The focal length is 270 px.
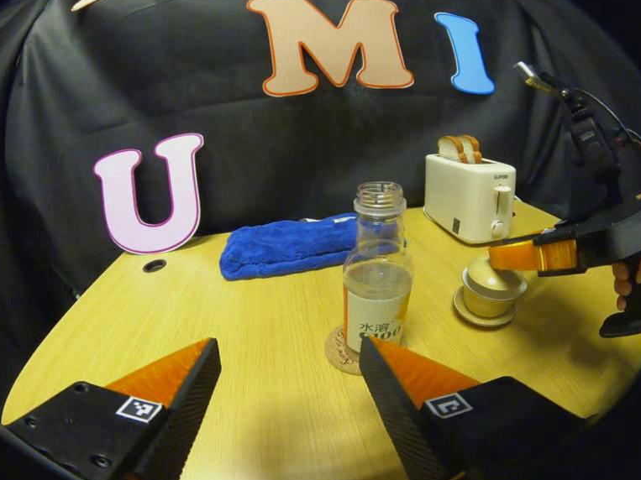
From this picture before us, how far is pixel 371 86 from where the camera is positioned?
47.2cm

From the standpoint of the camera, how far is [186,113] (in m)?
0.44

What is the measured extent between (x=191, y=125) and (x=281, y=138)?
7.53 inches

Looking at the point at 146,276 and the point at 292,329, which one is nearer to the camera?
the point at 292,329

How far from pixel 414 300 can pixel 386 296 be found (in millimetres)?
158

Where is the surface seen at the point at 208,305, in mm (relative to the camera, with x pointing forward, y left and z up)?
(349, 156, -107)

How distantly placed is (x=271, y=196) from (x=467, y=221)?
0.40 metres

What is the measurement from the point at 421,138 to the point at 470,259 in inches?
13.72

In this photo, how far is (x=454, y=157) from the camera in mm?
457

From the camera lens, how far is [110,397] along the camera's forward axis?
57 mm

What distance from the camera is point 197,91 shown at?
421 millimetres

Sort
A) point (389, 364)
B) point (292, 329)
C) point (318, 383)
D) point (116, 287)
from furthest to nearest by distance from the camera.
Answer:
point (116, 287) → point (292, 329) → point (318, 383) → point (389, 364)

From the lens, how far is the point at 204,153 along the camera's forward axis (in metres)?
0.49

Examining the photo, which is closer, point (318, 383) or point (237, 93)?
point (318, 383)

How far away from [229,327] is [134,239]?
371mm

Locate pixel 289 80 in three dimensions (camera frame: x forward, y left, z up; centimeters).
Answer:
(43.2, 5.1, 35.1)

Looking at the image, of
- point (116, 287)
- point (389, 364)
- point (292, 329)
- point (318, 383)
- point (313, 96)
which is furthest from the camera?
point (313, 96)

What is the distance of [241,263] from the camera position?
1.366 feet

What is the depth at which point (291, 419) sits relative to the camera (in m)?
0.18

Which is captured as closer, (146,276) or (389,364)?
(389,364)

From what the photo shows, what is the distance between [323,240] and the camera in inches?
18.02

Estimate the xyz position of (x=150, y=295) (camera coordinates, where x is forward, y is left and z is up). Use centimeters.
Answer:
(36.4, 27.1, -10.7)

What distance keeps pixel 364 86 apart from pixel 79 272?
35.75 inches
